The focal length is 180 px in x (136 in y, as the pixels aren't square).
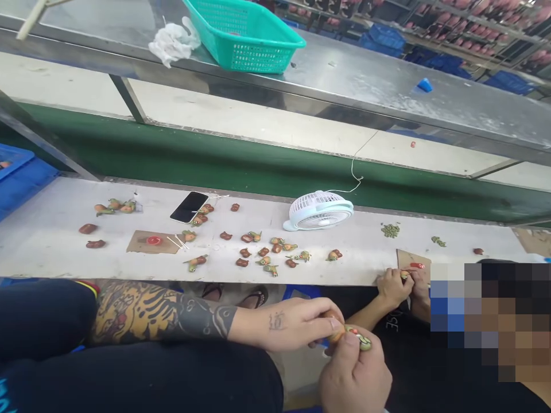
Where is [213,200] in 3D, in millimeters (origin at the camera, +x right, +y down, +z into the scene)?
(-246, -28, 694)

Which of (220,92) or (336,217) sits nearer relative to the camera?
(220,92)

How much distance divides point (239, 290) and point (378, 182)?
125.7 cm

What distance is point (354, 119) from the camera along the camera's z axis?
0.389m

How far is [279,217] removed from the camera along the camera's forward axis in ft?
2.375

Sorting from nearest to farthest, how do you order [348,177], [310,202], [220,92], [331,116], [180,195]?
[220,92] < [331,116] < [310,202] < [180,195] < [348,177]

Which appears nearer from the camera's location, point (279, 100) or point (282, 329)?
point (282, 329)

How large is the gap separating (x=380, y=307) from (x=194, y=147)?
1.092 meters

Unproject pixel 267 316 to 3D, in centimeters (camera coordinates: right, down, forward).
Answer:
(-1.1, 19.1, 23.3)

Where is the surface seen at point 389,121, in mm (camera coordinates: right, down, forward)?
(245, -241, 400)

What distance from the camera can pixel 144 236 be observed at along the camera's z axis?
0.578m

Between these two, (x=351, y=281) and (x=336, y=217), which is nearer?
(x=336, y=217)

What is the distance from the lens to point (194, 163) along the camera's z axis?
0.767 metres

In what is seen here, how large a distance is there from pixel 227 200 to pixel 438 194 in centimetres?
132.6

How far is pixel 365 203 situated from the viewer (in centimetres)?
92.9

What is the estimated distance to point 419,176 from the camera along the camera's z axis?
1178 millimetres

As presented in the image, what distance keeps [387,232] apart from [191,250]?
2.734 ft

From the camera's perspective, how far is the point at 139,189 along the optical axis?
644 mm

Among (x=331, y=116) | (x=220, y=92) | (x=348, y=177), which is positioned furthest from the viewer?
(x=348, y=177)

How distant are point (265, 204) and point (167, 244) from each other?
39.8 centimetres

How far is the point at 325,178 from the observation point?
2.982ft

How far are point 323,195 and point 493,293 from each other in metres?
0.512

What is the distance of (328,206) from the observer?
547mm
